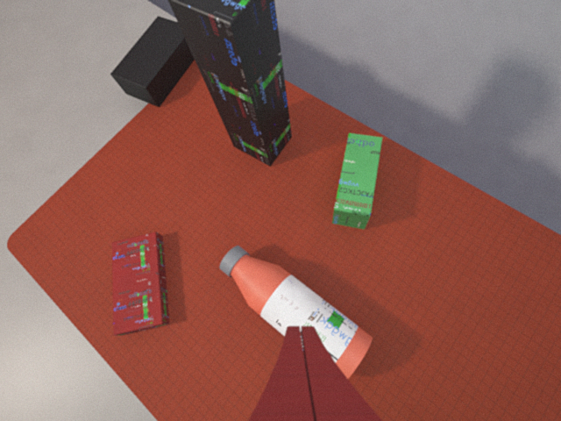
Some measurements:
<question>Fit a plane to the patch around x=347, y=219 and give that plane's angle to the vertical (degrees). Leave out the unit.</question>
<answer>0</answer>
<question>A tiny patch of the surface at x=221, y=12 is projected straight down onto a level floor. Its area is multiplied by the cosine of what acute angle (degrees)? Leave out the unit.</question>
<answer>0</answer>
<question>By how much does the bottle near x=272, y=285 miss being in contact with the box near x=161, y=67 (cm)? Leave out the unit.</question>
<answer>23.8</answer>
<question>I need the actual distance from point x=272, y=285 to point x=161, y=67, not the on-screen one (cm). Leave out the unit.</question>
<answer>31.4</answer>
